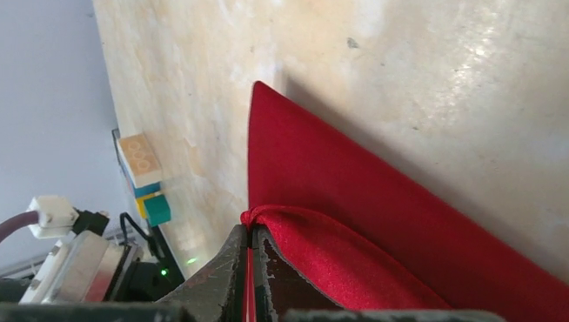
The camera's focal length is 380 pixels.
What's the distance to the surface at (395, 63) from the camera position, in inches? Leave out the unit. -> 4.1
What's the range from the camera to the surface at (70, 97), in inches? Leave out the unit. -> 23.3
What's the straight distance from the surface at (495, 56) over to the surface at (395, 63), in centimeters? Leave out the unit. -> 2.7
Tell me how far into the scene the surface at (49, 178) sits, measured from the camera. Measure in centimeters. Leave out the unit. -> 65.8
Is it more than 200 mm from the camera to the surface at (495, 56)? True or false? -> False.
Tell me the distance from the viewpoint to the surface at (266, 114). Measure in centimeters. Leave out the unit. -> 15.5
